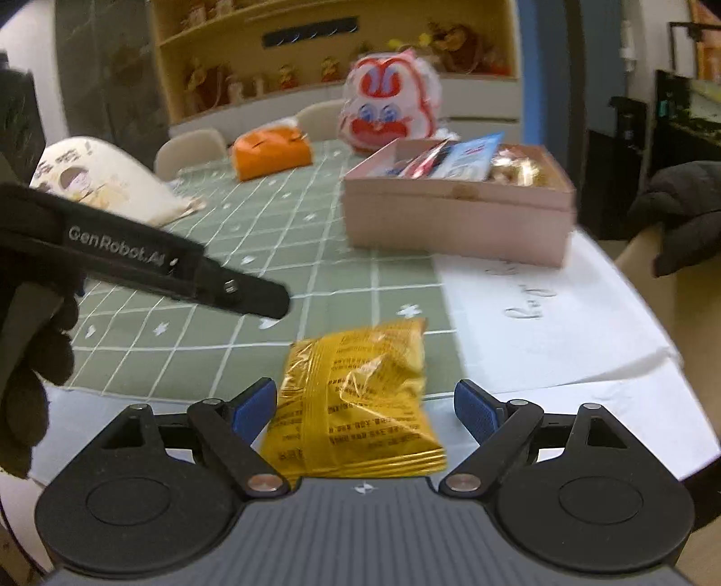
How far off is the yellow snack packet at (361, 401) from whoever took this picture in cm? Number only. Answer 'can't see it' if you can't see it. 12.9
